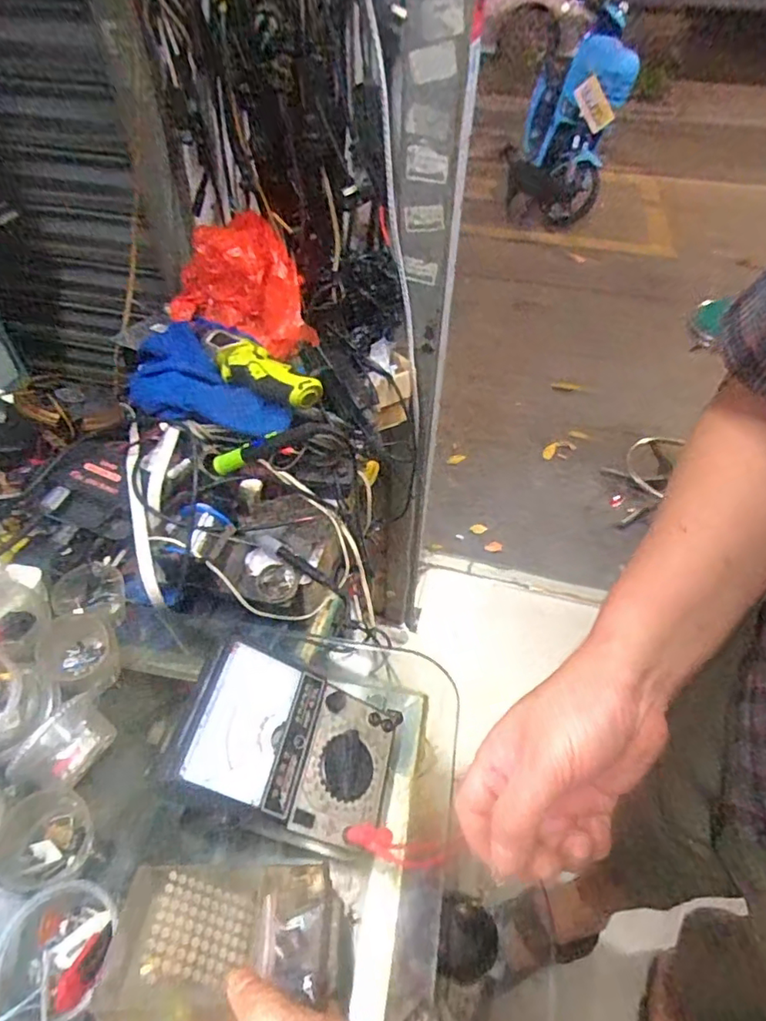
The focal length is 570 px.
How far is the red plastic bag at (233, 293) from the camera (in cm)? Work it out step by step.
Opposite edges: (179, 290), (318, 340)
Physical size ≈ 20.5 cm
Size in pixels = √((318 − 179)² + (340 − 290)²) = 148 px
Depth = focal length × physical size / size in pixels = 570 × 20.5 / 148 = 79.0 cm
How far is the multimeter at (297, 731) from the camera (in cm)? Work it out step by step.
Opposite edges: (188, 711), (383, 799)
Physical size ≈ 16.3 cm
Size in pixels = √((383 − 188)² + (799 − 711)²) = 214 px
Depth = focal length × physical size / size in pixels = 570 × 16.3 / 214 = 43.4 cm
